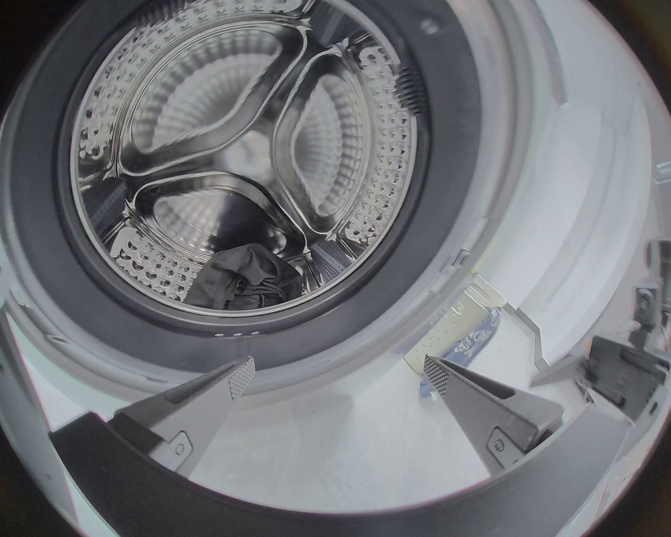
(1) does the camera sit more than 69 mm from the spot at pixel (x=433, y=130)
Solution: yes
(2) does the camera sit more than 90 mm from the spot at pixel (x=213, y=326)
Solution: yes
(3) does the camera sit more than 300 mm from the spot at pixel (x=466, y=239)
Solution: no
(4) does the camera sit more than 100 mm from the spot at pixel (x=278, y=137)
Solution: yes
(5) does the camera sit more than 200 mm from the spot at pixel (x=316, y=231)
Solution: yes
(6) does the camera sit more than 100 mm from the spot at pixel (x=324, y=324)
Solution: yes
